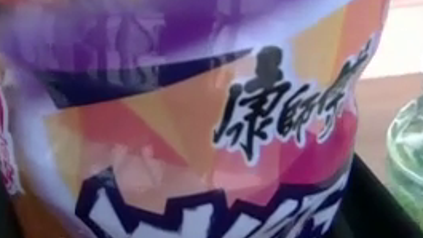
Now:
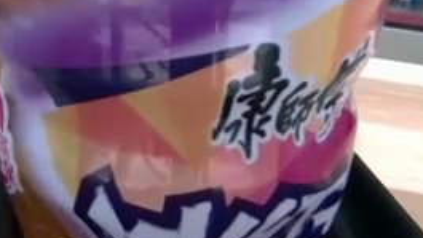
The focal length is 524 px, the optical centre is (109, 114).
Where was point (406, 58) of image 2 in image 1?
out of view
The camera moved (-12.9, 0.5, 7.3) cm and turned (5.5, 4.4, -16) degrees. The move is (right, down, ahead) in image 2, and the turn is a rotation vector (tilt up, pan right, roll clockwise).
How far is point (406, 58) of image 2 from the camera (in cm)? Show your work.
Match in image 1: out of view, so can't triangulate
Depth by eye: about 45.4 cm
